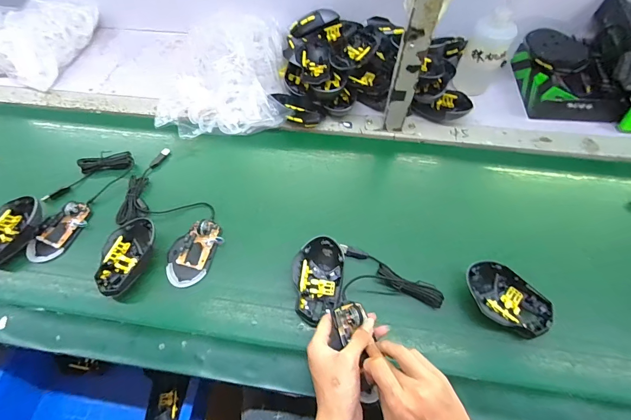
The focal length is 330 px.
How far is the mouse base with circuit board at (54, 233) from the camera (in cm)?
56.0
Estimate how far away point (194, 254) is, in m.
0.521
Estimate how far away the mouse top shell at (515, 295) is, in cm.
47.9
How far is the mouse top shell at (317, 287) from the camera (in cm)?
49.8
